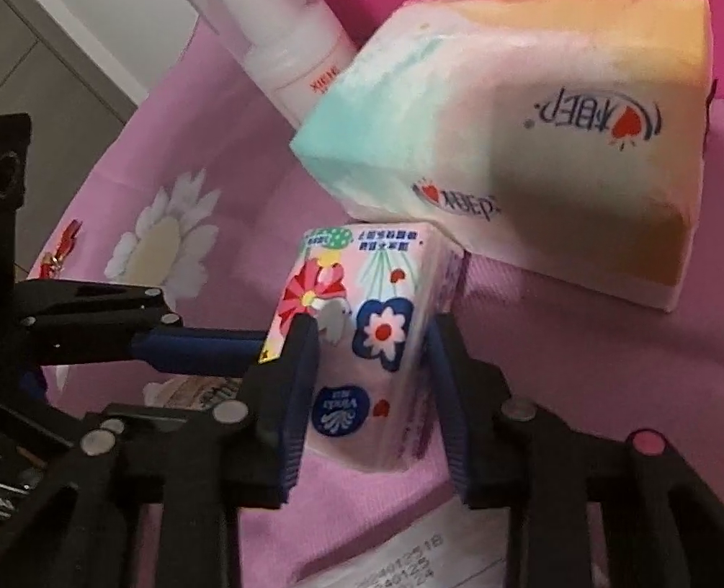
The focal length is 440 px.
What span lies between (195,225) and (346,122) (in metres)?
0.162

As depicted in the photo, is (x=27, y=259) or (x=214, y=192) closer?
(x=214, y=192)

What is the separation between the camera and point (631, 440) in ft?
0.222

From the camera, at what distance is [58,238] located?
41.9 cm

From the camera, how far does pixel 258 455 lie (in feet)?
0.247

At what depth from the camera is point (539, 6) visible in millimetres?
109

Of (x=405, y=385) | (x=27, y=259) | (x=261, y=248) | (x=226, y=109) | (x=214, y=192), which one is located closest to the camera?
(x=405, y=385)

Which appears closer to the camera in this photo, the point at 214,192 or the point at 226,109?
the point at 214,192

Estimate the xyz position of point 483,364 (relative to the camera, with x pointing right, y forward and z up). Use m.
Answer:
(0.027, 0.098, -0.016)

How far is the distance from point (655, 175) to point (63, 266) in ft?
1.534

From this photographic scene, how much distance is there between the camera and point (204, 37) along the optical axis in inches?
19.57

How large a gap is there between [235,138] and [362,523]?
0.254 m

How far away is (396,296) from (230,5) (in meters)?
0.124

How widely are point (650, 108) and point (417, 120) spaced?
2.45 inches

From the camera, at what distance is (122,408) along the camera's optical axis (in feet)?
0.360

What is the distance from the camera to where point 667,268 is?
0.086 metres

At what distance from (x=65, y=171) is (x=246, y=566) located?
1494 millimetres

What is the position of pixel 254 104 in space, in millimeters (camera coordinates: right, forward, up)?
(-80, 297, 137)

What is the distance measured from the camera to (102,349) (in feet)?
0.506

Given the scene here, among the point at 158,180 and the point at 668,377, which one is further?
the point at 158,180

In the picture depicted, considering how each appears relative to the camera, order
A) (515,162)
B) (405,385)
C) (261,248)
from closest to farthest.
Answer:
(515,162) < (405,385) < (261,248)

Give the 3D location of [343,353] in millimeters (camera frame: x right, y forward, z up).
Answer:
(-5, 124, -17)

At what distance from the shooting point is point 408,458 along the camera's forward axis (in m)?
0.126
